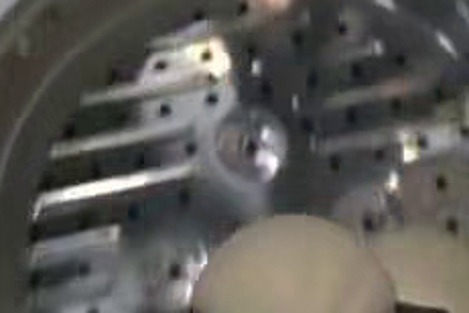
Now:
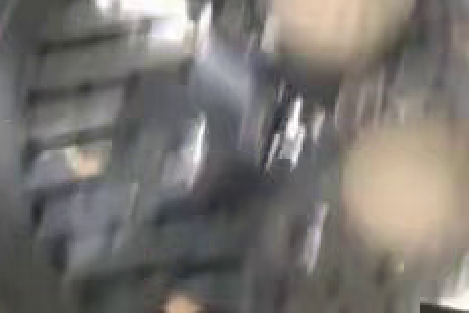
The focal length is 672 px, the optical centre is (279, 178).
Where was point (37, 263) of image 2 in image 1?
out of view
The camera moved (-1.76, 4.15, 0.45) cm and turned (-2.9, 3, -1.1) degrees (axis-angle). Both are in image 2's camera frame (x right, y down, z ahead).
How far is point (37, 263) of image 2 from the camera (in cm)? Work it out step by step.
Match in image 1: out of view, so can't triangulate
Estimated depth ≈ 31.4 cm
